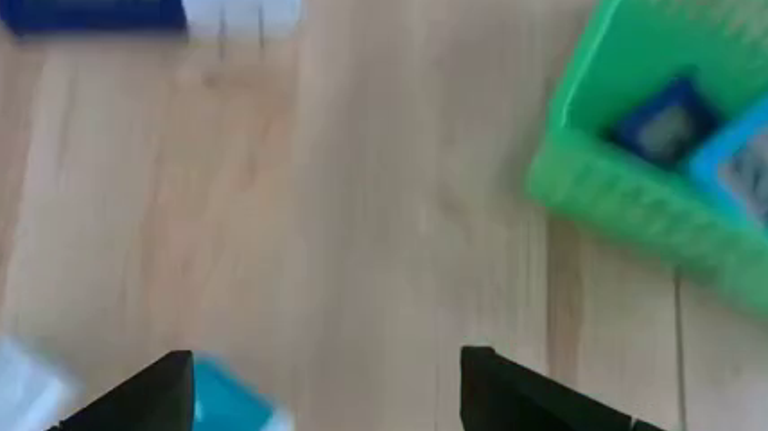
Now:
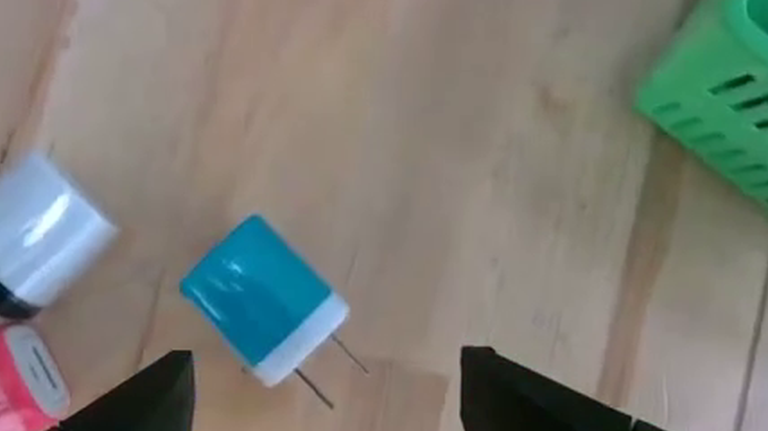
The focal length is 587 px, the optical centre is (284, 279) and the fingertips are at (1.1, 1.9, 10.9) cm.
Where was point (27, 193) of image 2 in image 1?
out of view
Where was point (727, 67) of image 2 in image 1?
[573, 161]
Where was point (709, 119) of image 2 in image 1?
[582, 197]
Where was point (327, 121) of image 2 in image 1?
[256, 256]
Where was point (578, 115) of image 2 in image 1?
[477, 213]
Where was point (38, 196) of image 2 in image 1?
[6, 373]
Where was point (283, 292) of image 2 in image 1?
[231, 416]
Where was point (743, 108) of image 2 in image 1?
[602, 187]
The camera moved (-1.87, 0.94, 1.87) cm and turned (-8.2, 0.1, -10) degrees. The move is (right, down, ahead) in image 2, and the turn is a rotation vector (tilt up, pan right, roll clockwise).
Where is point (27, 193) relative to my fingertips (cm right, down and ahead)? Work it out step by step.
Same point in image 1: out of view, so can't triangulate
Depth: about 14.4 cm
Right of the camera = (x - centre x) * depth / focal length = (27 - 284) * 14.4 / 587 = -6.3 cm
Down from the camera = (y - centre y) * depth / focal length = (193 - 279) * 14.4 / 587 = -2.1 cm
Offset = (right, down, depth) - fingertips = (-6.3, -2.1, 14.4) - (1.1, 1.9, 10.9) = (-7.4, -4.0, 3.5) cm
Between the fingers? no
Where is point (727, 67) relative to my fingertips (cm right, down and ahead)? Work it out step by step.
Same point in image 1: (573, 161)
Lens distortion: small
Without the rotation = (573, 161) rotated by (8.2, -0.1, 10) degrees = (606, 126)
Shift in x = 606 - 727 = -121 px
Pixels from centre = 606 - 284 = 322 px
Depth = (focal length * move right - pixels from centre * move ahead) / shift = (587 * (-1.87) - 322 * 1.87) / (-121) = (-1097.69 - 602.14) / (-121) = -1699.83 / (-121) = 14.0 cm
Right of the camera = (x - centre x) * depth / focal length = (727 - 284) * 14.0 / 587 = 10.6 cm
Down from the camera = (y - centre y) * depth / focal length = (67 - 279) * 14.0 / 587 = -5.1 cm
Offset = (right, down, depth) - fingertips = (10.6, -5.1, 14.0) - (1.1, 1.9, 10.9) = (9.5, -7.0, 3.1) cm
Between the fingers? no
